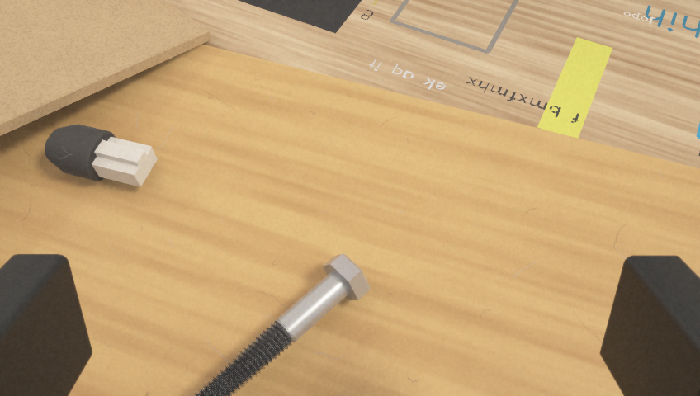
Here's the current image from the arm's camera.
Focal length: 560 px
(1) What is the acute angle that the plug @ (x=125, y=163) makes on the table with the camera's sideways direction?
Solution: 16°.
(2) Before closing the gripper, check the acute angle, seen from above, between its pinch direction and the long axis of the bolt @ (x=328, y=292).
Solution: 44°.
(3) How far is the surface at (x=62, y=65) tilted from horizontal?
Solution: 10°.
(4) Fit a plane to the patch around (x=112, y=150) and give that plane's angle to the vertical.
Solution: 90°.
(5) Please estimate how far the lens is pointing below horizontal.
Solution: 56°.
